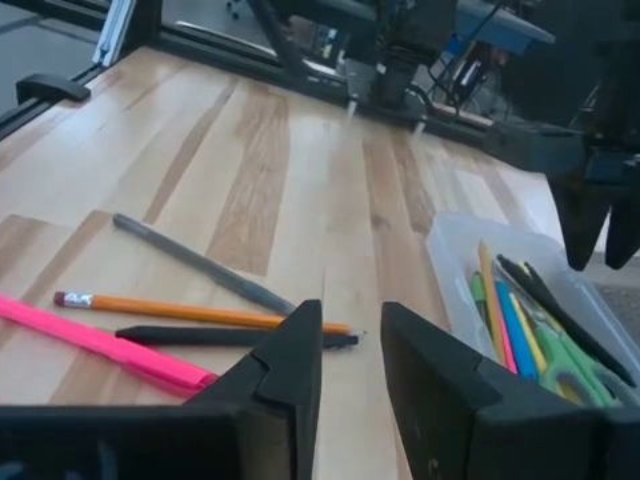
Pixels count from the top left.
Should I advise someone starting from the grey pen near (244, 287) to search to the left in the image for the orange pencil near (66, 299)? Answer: yes
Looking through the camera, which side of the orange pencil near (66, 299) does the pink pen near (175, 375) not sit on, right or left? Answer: left
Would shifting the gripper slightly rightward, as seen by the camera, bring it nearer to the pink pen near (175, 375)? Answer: no
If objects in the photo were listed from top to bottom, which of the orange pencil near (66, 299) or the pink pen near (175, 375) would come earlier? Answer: the orange pencil
